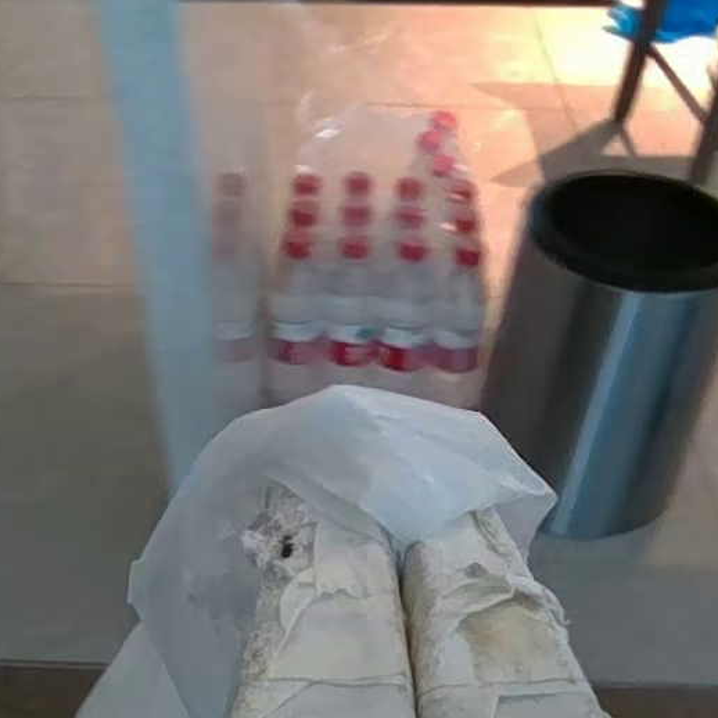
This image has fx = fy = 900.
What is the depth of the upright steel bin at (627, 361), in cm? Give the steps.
True span ≈ 20.8 cm
Edge pixels: (502, 319), (707, 388)
Span in pixels = √((707 - 502)² + (388 - 319)²) = 216 px
Distance = focal length · true span / span in pixels = 900 · 20.8 / 216 = 86.7 cm
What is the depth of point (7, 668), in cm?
87.8
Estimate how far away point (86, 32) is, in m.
2.015
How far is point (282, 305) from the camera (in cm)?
104.1
